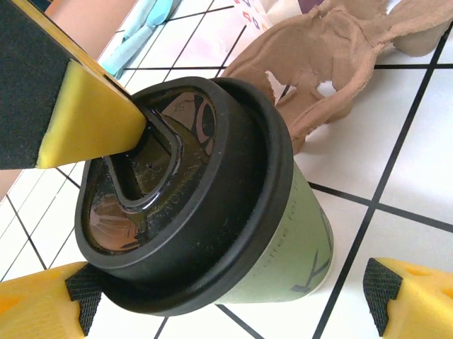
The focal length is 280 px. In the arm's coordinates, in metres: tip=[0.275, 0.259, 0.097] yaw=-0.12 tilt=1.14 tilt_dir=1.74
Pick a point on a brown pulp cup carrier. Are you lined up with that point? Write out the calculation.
Brown pulp cup carrier: at (334, 42)
Going straight down, the gripper lands at: (232, 275)
Gap right in the picture ≈ 0.055 m
Gap up in the picture ≈ 0.156 m
Picture right, in the arm's axes = (cos(yaw), sin(yaw)) = (cos(-0.12), sin(-0.12)) = (0.993, -0.120)
Picture up, in the arm's axes = (-sin(yaw), cos(yaw)) = (0.120, 0.993)
Move = gap right × picture right + gap up × picture up = 0.055 × (0.993, -0.120) + 0.156 × (0.120, 0.993) = (0.073, 0.148) m
New position = tip + move = (0.275, 0.259) + (0.073, 0.148) = (0.348, 0.407) m
Distance to move = √(0.073² + 0.148²) = 0.165 m
Lined up (within 0.02 m)? 0.165 ≥ 0.02, so no
